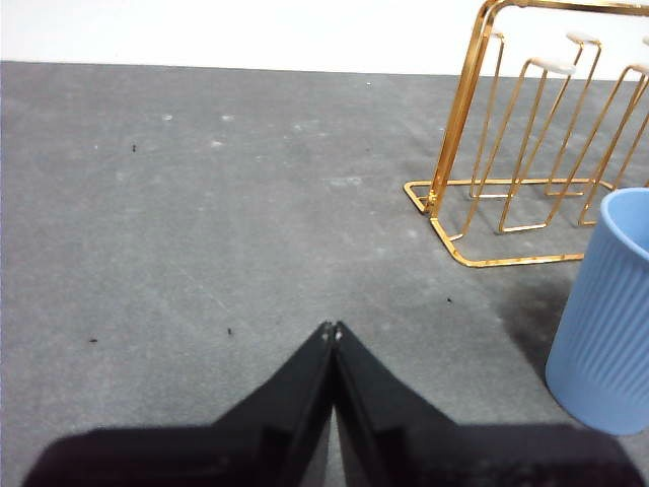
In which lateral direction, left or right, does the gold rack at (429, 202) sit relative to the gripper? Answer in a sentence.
With respect to the fingers, the gold rack at (429, 202) is located on the right.
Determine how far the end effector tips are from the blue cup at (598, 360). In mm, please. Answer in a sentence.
The blue cup at (598, 360) is located 155 millimetres from the end effector's fingertips.
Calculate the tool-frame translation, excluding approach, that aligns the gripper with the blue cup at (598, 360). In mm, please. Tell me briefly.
Shift 126 millimetres right and 56 millimetres down.
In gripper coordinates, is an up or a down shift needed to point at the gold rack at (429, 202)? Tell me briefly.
Move the gripper down.
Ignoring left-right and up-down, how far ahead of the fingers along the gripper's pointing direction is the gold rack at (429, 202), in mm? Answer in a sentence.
The approach depth from the fingertips to the gold rack at (429, 202) is about 270 millimetres.
